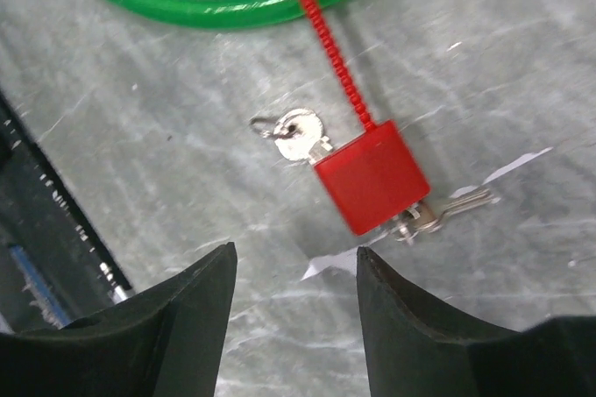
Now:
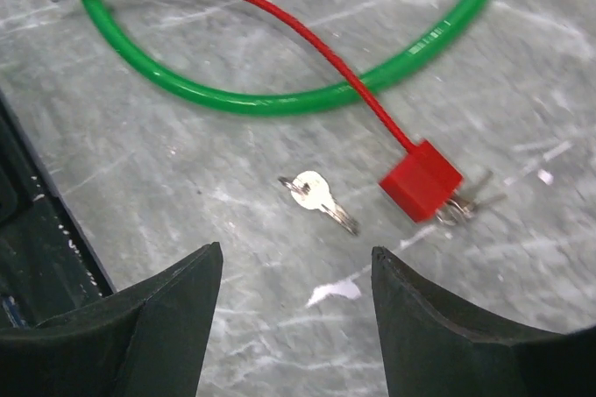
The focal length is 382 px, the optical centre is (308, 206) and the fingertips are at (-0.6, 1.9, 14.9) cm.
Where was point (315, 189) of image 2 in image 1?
[304, 132]
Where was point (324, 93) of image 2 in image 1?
out of view
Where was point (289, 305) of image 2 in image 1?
[282, 276]
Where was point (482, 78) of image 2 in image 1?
out of view
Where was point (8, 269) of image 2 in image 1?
[8, 220]
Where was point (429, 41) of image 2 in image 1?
out of view
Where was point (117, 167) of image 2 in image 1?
[82, 108]
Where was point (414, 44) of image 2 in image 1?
out of view
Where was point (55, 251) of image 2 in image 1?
[45, 203]
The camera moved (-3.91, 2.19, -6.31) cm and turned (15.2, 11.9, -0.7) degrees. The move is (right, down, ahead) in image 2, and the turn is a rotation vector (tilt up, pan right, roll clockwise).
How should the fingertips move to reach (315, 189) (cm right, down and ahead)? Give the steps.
Same point in image 1: (304, 132)
Lens distortion: small
With the camera's turn undone = (304, 132) rotated by (-15.2, -11.9, 0.7) degrees = (224, 234)
Disparity in x = 224 − 315 = -91 px
Pixels from centre = 224 − 308 = -84 px
Depth = (focal length × move right − pixels from centre × move ahead) ÷ disparity = (382 × (-3.91) − (-84) × (-6.31)) ÷ (-91) = (-1493.62 − 530.04) ÷ (-91) = -2023.66 ÷ (-91) = 22.2 cm
Right of the camera = (x − centre x) × depth ÷ focal length = (315 − 308) × 22.2 ÷ 382 = 0.4 cm
Down from the camera = (y − centre y) × depth ÷ focal length = (189 − 206) × 22.2 ÷ 382 = -1.0 cm
Offset = (right, down, depth) − fingertips = (0.4, -1.0, 22.2) − (-0.6, 1.9, 14.9) = (1.0, -2.9, 7.3) cm
Is that point where the fingertips would close? no
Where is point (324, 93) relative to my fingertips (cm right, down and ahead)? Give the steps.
Same point in image 1: out of view, so can't triangulate
Estimated depth ≈ 21.5 cm
Right of the camera = (x − centre x) × depth ÷ focal length = (324 − 308) × 21.5 ÷ 382 = 0.9 cm
Down from the camera = (y − centre y) × depth ÷ focal length = (93 − 206) × 21.5 ÷ 382 = -6.4 cm
Offset = (right, down, depth) − fingertips = (0.9, -6.4, 21.5) − (-0.6, 1.9, 14.9) = (1.5, -8.3, 6.6) cm
Is that point where the fingertips would close? no
